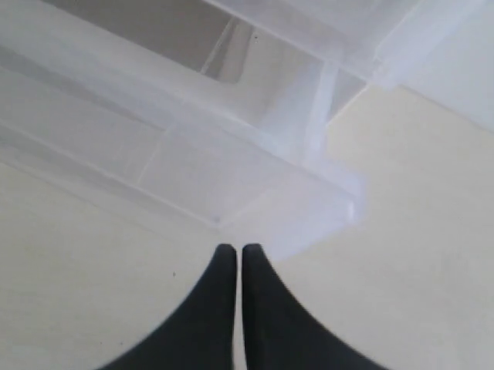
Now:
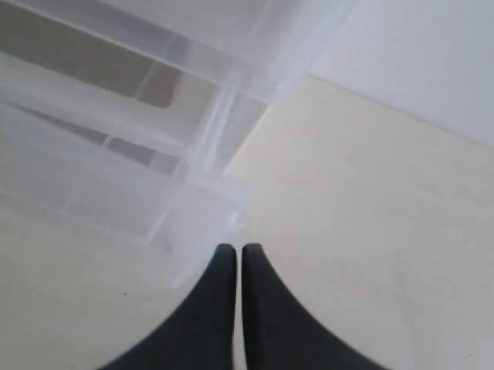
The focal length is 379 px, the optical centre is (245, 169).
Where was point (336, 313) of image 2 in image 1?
[383, 316]
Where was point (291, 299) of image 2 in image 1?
on the gripper
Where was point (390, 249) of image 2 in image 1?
[438, 253]
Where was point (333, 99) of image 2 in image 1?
[384, 88]
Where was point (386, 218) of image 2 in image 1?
[435, 220]
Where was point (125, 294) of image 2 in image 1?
[172, 276]
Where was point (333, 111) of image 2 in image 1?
[384, 101]
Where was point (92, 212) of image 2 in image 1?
[140, 186]
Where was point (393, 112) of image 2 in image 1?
[444, 109]
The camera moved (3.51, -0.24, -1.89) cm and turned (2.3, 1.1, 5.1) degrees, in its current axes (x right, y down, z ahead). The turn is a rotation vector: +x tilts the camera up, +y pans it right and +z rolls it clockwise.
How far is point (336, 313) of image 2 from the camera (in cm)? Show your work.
Same point in image 1: (383, 316)
Lens distortion: small
With the camera's turn undone = (383, 316) rotated by (-2.3, -1.1, -5.1) degrees = (390, 320)
Parallax in x = 390 - 336 = 54 px
Pixels from centre = 390 - 245 = 145 px
Depth = (focal length * move right - pixels from centre * move ahead) / parallax = (379 * 3.51 - 145 * (-1.89)) / 54 = (1330.29 - (-274.05)) / 54 = 1604.34 / 54 = 29.7 cm
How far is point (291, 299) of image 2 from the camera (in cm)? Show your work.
Same point in image 1: it moves with the camera, so can't triangulate
Depth by eye: about 8.5 cm
